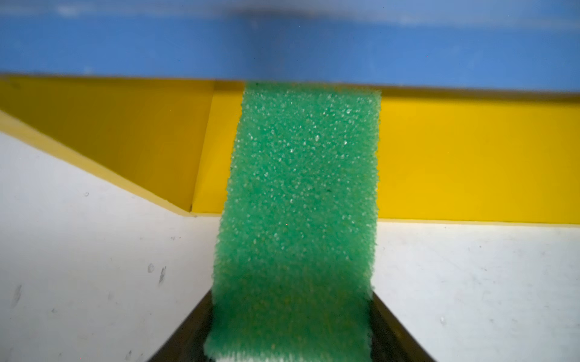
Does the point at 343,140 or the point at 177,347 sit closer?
the point at 177,347

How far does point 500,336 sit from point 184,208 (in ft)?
0.75

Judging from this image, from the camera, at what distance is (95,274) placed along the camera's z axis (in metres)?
0.15

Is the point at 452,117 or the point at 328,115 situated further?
the point at 452,117

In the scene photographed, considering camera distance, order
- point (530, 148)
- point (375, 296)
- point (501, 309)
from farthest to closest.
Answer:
1. point (530, 148)
2. point (501, 309)
3. point (375, 296)

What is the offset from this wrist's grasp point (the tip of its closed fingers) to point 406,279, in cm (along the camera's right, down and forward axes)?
(8.6, 1.9, 5.3)

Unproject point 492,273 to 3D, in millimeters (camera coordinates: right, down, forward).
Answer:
(150, 67, 149)

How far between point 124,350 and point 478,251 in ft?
0.84

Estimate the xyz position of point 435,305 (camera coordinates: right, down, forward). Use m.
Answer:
(0.102, 0.084, 0.141)

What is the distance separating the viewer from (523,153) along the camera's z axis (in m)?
0.17

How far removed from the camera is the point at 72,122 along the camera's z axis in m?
0.07

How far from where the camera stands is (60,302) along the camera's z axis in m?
0.14

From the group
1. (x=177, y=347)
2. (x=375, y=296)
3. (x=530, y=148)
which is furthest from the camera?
(x=530, y=148)

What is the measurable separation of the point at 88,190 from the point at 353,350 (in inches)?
8.57

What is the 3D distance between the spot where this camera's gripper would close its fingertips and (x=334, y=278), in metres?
0.03

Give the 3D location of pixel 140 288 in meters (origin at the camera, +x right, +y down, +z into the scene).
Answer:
(-0.104, 0.074, 0.144)

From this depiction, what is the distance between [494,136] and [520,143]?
21mm

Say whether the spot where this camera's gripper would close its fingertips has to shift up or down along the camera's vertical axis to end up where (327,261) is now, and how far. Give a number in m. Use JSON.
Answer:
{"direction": "up", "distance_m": 0.019}

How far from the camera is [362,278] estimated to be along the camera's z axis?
0.263 feet

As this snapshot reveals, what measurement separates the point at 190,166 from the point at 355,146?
0.387ft

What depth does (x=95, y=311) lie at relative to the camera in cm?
13.8

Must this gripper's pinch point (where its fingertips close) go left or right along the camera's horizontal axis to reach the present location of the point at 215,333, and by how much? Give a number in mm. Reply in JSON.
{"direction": "left", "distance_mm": 26}

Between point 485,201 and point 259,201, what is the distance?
7.07 inches

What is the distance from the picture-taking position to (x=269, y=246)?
3.20 inches

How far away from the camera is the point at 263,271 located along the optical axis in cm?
7.9

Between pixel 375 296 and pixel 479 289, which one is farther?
pixel 479 289

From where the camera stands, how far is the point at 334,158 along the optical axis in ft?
0.30
